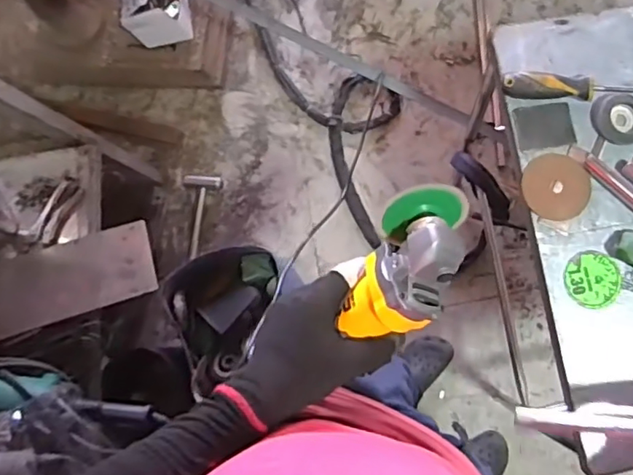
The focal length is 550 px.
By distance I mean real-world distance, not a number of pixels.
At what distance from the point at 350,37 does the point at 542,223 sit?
4.018 ft

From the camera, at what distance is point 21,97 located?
1.155 m

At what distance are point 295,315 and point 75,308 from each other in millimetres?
828

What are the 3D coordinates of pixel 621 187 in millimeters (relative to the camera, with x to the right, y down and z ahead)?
(366, -58, 605)

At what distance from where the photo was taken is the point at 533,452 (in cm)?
135.6

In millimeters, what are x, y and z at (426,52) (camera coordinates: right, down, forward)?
(338, -571, 1648)

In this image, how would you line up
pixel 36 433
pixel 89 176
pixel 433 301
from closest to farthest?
pixel 433 301 → pixel 36 433 → pixel 89 176

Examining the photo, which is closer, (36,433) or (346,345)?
(346,345)

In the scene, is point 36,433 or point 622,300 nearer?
point 622,300

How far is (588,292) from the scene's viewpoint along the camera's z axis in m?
0.611

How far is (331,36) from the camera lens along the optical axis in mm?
1672

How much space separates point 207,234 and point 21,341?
21.42 inches

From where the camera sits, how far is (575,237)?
0.622 meters

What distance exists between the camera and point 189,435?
505mm

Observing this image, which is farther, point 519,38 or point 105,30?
point 105,30

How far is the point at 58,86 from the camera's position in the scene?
1.844m

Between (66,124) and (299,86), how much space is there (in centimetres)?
65.2

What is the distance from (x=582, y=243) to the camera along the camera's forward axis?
2.033 ft

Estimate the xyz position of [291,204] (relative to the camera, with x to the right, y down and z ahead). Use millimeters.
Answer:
(-60, -98, 1637)

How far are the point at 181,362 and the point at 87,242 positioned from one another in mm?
366

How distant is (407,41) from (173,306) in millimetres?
1000

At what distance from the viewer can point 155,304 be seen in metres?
1.664

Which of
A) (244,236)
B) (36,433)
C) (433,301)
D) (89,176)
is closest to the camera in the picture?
(433,301)
